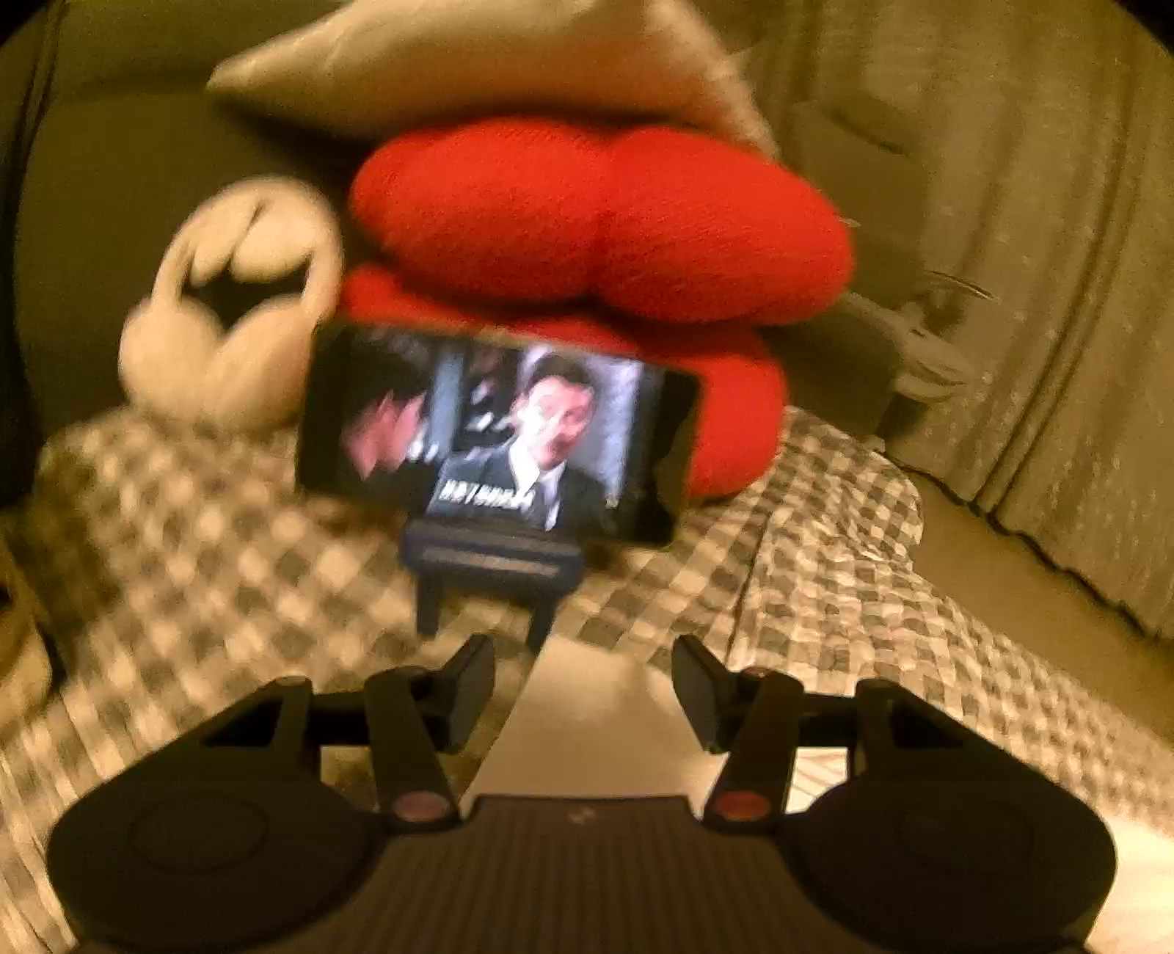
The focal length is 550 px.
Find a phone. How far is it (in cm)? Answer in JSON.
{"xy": [532, 435], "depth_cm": 20.8}
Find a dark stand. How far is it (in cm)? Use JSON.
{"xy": [532, 568], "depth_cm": 20.7}
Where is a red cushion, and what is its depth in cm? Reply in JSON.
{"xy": [666, 223], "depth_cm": 23.6}
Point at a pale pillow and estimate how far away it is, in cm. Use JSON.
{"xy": [376, 67], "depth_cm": 23.3}
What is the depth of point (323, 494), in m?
0.204
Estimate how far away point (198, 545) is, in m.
0.228
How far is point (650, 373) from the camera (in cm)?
20.8
